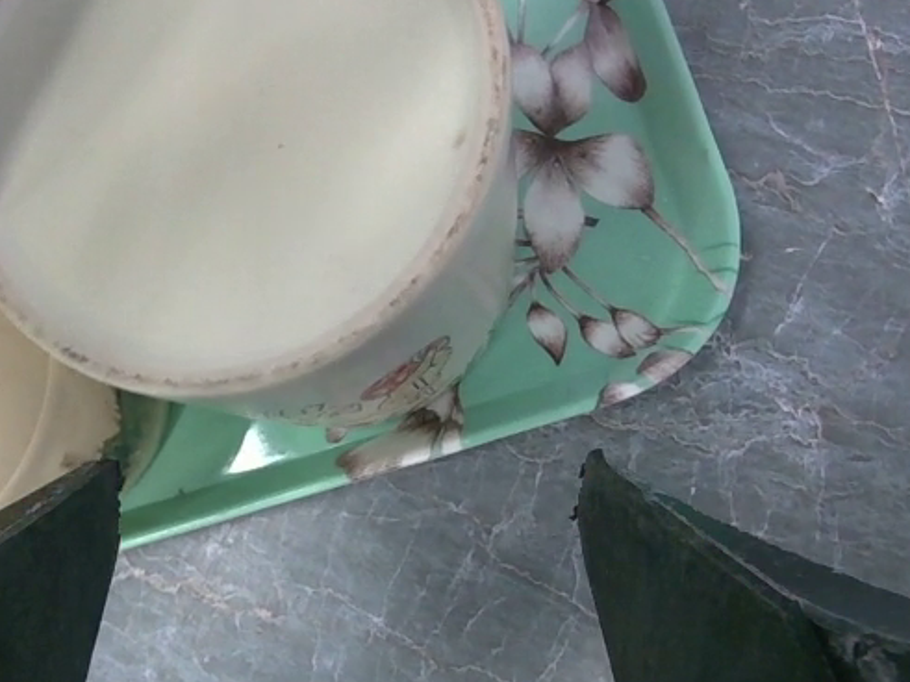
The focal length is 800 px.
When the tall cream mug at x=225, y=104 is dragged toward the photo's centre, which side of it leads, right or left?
right
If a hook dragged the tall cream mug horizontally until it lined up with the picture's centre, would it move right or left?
right
